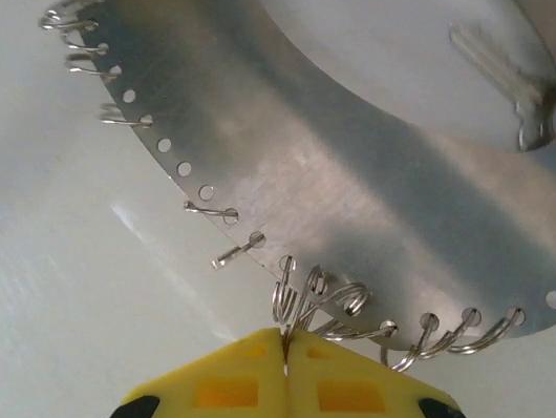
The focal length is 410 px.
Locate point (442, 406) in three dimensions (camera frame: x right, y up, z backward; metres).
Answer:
(0.025, -0.030, -0.062)

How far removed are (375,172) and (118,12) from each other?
99mm

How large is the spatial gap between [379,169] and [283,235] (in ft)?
0.111

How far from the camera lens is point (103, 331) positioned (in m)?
0.142

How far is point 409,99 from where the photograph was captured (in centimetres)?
12.0

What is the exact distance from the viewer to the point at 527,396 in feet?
0.370

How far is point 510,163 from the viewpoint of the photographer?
11.2 centimetres

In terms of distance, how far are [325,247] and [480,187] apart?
4.6cm

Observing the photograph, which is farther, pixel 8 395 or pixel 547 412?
pixel 8 395

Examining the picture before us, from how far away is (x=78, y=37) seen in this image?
14.3 centimetres

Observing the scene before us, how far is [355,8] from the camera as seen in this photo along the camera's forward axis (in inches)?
4.84

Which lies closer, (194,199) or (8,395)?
(194,199)

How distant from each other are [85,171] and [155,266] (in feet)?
0.137

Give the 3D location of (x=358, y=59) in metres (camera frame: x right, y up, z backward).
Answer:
(0.024, 0.045, -0.123)

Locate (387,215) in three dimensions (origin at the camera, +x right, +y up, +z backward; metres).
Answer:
(0.031, -0.002, -0.117)

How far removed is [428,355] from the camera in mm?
113

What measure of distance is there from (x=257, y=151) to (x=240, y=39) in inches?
1.43

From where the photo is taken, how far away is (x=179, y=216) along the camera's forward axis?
0.135 m

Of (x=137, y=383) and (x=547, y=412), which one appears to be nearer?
(x=547, y=412)

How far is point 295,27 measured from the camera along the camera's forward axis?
0.127m

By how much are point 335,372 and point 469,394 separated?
0.067m
